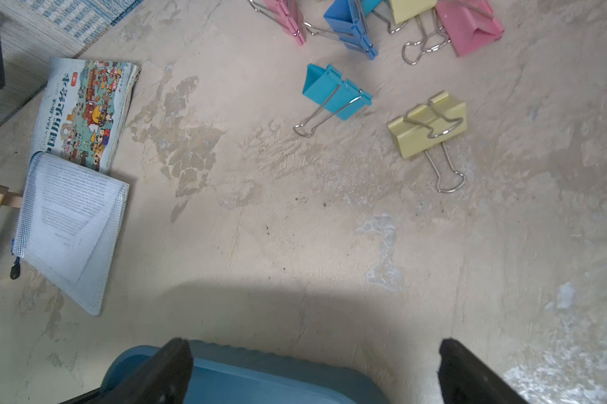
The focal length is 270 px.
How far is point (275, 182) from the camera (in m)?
0.276
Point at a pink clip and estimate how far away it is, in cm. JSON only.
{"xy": [472, 26], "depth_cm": 19.9}
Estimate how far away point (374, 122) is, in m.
0.245
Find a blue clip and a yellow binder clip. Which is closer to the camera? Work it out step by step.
Blue clip: pixel (337, 95), depth ~ 22.6 cm
Yellow binder clip: pixel (435, 120), depth ~ 20.1 cm
Depths: 20.1 < 22.6
Answer: yellow binder clip
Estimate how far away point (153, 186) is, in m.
0.348
